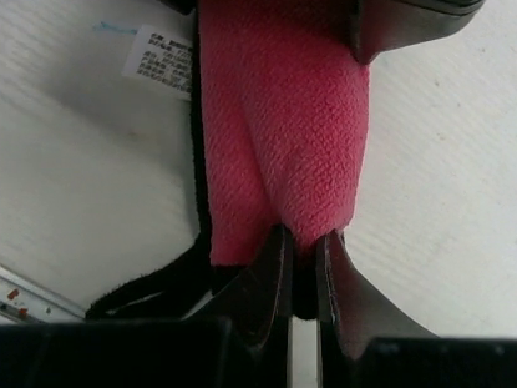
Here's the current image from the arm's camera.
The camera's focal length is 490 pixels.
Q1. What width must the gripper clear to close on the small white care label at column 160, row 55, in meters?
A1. 0.021 m

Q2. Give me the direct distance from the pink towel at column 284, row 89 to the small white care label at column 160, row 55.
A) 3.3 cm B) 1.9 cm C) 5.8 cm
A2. C

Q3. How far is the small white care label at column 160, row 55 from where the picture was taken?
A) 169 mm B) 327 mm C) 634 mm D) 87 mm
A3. A

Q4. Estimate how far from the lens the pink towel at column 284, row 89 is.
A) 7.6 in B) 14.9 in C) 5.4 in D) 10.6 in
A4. C

